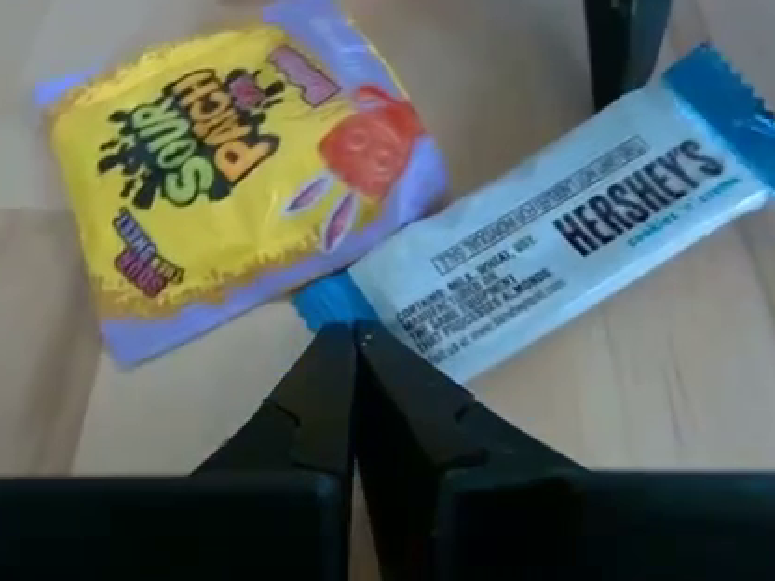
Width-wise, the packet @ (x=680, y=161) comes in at 2.8cm.
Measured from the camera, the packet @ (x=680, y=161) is 10.8cm away.
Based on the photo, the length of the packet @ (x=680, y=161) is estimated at 7.9cm.
